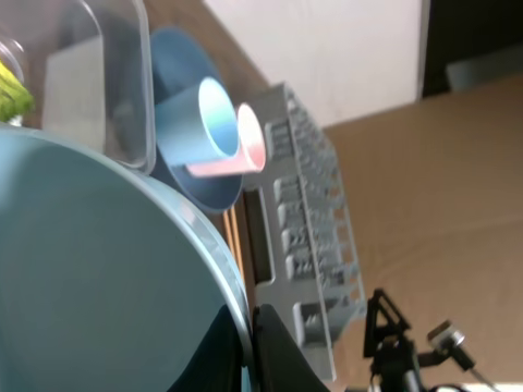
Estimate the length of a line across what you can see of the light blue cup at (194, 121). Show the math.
Actual span ≈ 6.6 cm
Edge pixels: (188, 89), (203, 161)
Apparent span = √((203 - 188)² + (161 - 89)²) = 74 px
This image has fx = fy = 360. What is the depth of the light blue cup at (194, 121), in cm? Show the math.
Depth = focal length · actual span / apparent span = 360 · 6.6 / 74 = 32.1 cm
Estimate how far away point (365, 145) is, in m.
1.133
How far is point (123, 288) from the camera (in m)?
0.129
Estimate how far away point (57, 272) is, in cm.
13.1
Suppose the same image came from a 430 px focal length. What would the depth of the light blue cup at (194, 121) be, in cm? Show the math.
Depth = focal length · actual span / apparent span = 430 · 6.6 / 74 = 38.4 cm
